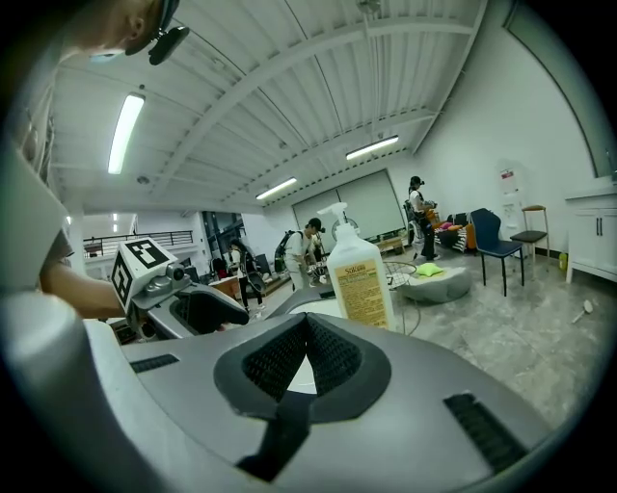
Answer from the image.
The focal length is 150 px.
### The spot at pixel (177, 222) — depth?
Around 358.0 cm.

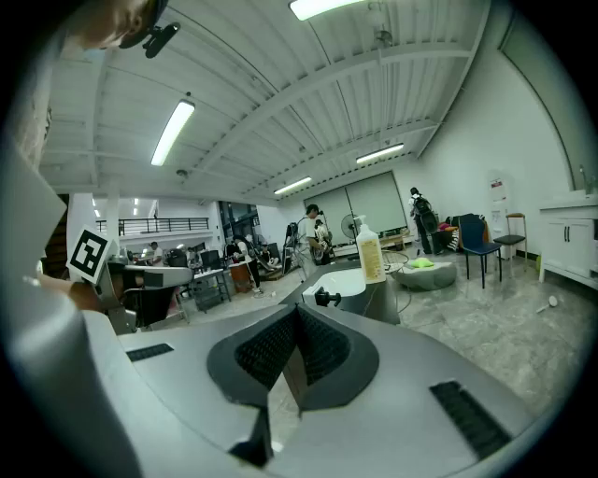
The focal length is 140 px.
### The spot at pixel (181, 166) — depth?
Around 222.4 cm.

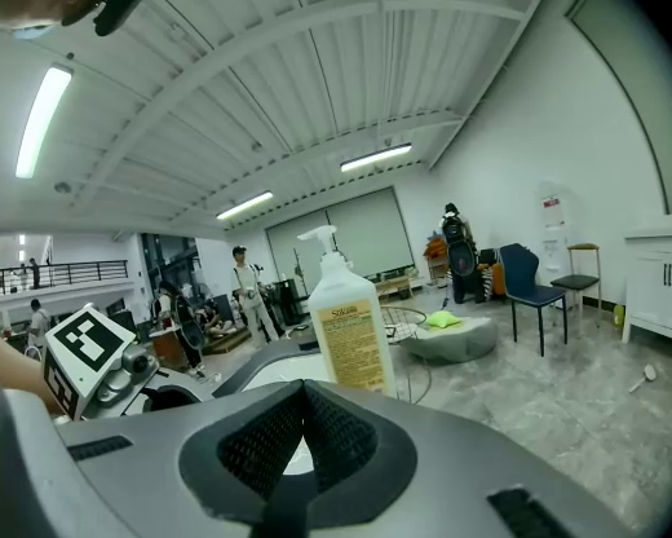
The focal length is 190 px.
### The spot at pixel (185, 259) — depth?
Around 391.0 cm.

